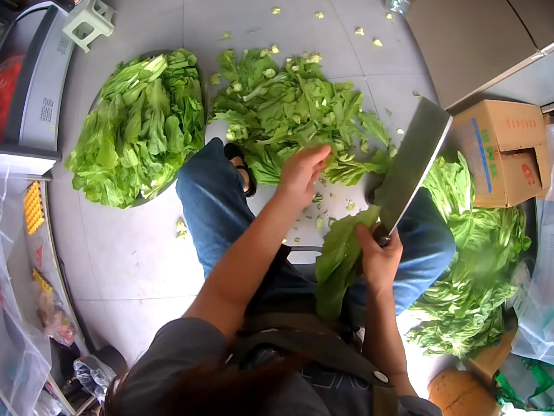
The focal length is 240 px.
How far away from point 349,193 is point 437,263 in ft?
1.545

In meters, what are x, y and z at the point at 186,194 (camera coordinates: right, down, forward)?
(-0.190, -0.030, 0.470)

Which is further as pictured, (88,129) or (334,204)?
(334,204)

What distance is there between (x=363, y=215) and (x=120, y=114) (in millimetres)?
691

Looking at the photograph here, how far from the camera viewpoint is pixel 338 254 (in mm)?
359

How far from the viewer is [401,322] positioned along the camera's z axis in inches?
33.54

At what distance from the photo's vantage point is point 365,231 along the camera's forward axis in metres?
0.344

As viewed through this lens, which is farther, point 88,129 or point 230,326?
point 88,129

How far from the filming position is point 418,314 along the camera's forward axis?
0.813 metres

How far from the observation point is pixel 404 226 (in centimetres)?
56.7

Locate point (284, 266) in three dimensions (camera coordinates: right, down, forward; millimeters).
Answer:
(17, 131, 516)

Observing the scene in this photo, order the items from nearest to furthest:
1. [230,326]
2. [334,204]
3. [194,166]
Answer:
1. [230,326]
2. [194,166]
3. [334,204]

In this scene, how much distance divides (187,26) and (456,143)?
1.412 m

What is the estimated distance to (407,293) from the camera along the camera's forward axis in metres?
0.459

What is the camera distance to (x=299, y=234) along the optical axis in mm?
908

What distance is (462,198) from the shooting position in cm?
72.6

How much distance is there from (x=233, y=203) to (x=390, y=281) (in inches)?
13.11

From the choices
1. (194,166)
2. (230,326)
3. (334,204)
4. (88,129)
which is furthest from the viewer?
(334,204)

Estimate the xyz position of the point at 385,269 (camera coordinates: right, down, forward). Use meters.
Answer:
(0.158, 0.089, 0.311)

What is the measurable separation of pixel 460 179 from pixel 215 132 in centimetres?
101.0

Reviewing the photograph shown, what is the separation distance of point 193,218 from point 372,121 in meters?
0.781

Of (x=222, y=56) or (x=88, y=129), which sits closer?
(x=88, y=129)

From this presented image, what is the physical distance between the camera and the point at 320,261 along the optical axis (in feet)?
1.233
